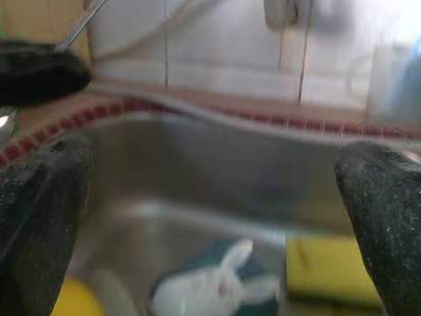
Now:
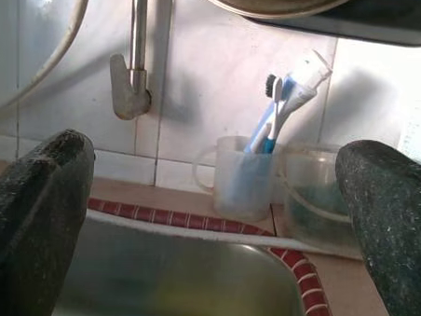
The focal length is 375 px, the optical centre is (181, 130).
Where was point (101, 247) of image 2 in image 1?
[253, 156]
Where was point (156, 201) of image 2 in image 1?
[306, 112]
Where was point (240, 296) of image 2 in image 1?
hidden
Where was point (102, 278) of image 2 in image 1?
[255, 185]
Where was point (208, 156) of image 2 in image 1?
[360, 66]
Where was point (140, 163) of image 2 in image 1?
[284, 78]
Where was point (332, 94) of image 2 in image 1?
out of view
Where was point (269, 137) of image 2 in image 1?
out of view
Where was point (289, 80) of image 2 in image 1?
out of view
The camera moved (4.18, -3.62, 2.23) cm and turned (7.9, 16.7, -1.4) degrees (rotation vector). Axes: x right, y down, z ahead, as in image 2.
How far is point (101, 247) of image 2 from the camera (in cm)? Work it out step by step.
Match in image 1: (253, 156)
Lens distortion: small
Without the rotation = (253, 156) rotated by (-7.9, -16.7, 1.4) degrees = (142, 209)
Shift in x = 142 - 101 = 41 px
Pixels from centre = 142 - 181 = -39 px
Depth = (focal length * move right - pixels from centre * move ahead) / shift = (375 * 4.18 - (-39) * 2.23) / 41 = (1567.5 - (-86.97)) / 41 = 1654.47 / 41 = 40.4 cm
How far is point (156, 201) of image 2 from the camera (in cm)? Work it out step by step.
Match in image 1: (306, 112)
Lens distortion: small
Without the rotation = (306, 112) rotated by (-7.9, -16.7, 1.4) degrees = (192, 165)
Shift in x = 192 - 156 = 36 px
Pixels from centre = 192 - 181 = 11 px
Depth = (focal length * move right - pixels from centre * move ahead) / shift = (375 * 4.18 - 11 * 2.23) / 36 = (1567.5 - 24.53) / 36 = 1542.97 / 36 = 42.9 cm
